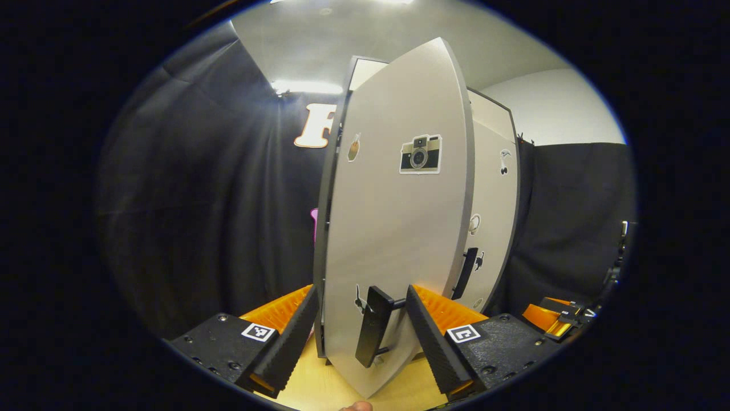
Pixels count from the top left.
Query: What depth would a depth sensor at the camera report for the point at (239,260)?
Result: about 624mm
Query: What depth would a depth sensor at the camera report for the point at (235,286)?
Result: about 576mm
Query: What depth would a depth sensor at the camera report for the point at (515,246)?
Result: about 864mm
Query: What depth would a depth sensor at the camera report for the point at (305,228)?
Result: about 874mm
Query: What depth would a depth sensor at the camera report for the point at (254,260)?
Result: about 686mm
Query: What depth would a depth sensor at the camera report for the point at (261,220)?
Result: about 751mm
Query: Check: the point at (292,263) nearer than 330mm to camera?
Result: no
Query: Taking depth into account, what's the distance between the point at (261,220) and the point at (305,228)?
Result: about 226mm
